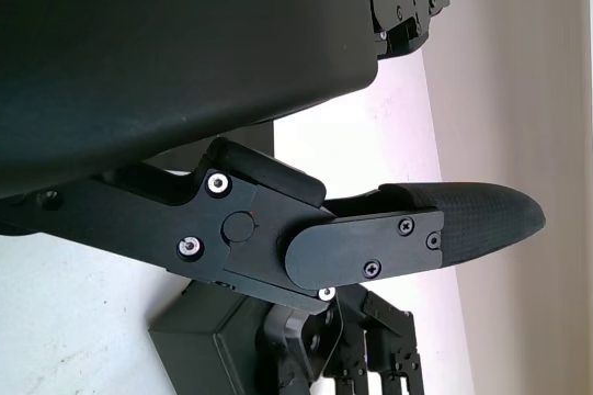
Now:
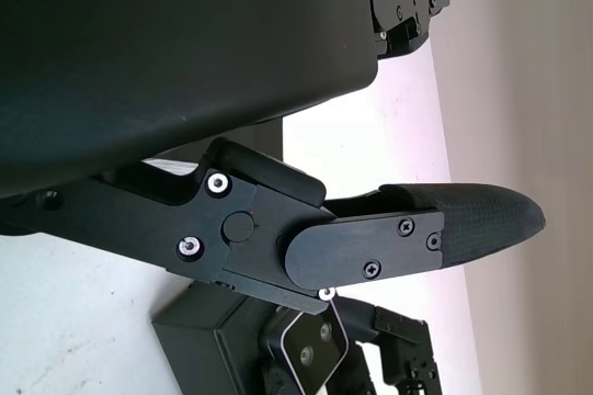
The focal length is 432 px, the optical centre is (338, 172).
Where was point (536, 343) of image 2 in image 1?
[527, 339]
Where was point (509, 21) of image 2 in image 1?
[498, 21]
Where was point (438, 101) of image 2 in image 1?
[429, 101]
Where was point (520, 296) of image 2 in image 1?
[511, 293]
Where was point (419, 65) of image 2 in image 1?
[409, 66]
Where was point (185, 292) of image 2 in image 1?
[179, 298]
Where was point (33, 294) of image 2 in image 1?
[25, 305]
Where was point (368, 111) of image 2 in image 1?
[360, 113]
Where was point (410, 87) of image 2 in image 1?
[401, 87]
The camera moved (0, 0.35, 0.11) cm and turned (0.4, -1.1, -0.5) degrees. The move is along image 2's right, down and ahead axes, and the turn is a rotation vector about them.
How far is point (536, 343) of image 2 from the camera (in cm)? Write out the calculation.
Match in image 1: (527, 339)
Lens distortion: small
With the camera's turn undone = (527, 339) rotated by (-0.4, 1.1, 0.5) degrees = (536, 346)
Shift in y = 346 − 343 = 3 px, too small to triangulate
Estimated depth ≈ 53.2 cm
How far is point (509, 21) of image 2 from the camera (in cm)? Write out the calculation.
Match in image 1: (498, 21)
Lens distortion: small
With the camera's turn undone = (498, 21) rotated by (-0.4, 1.1, 0.5) degrees = (508, 25)
Shift in y = 25 − 21 = 4 px, too small to triangulate
Estimated depth ≈ 40.3 cm
